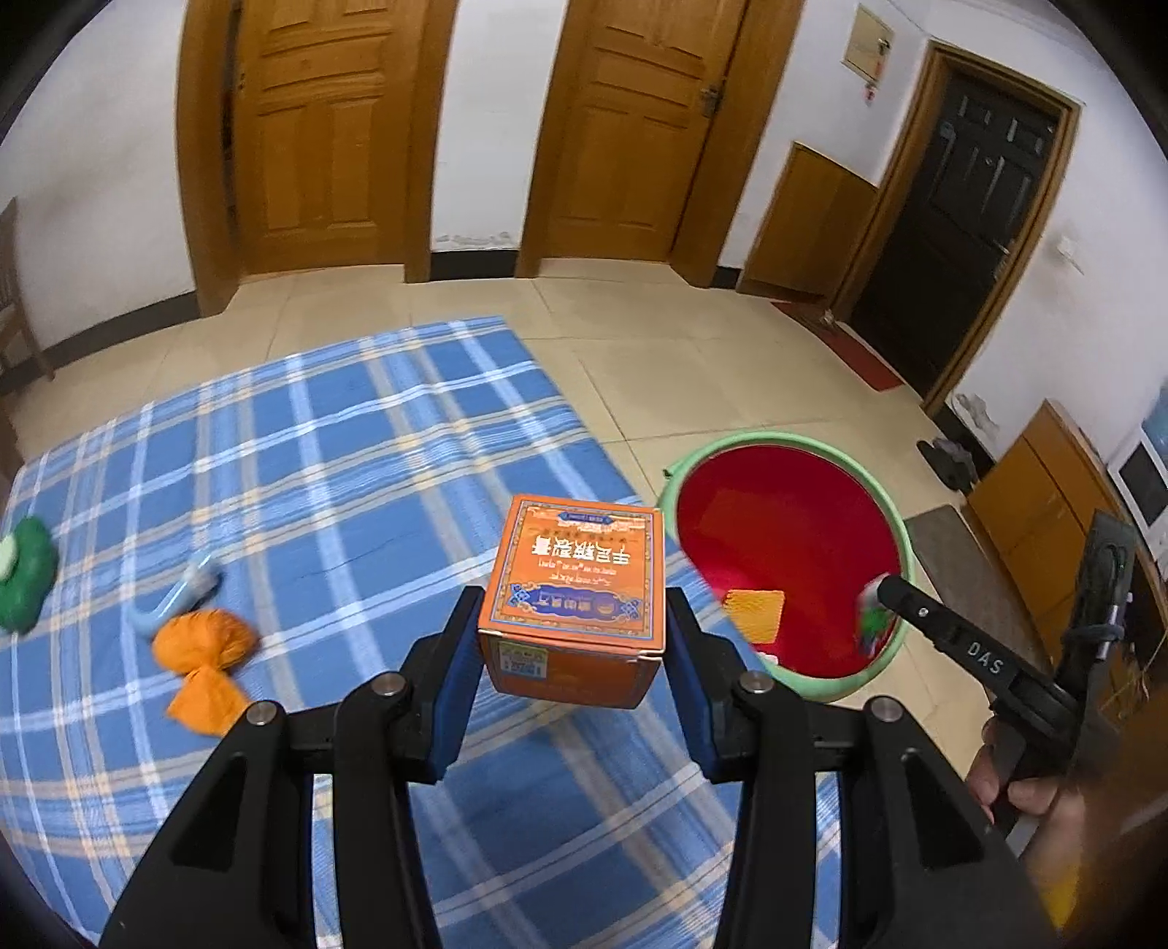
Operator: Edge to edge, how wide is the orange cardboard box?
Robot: 4.4 centimeters.
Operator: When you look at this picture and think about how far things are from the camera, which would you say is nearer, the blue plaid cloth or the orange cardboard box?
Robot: The orange cardboard box.
